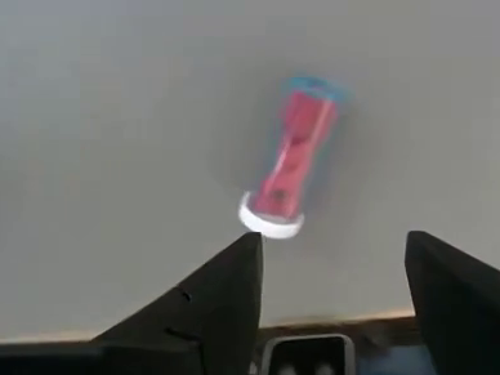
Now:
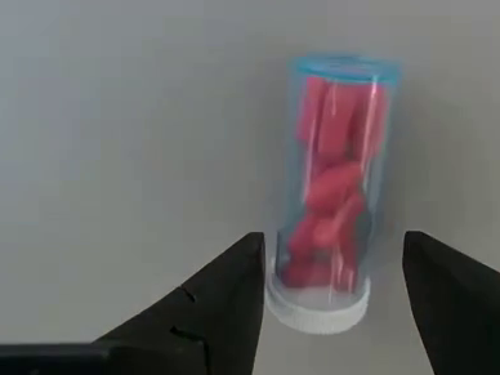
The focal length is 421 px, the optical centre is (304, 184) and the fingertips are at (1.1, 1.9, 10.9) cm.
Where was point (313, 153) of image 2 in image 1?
[289, 136]
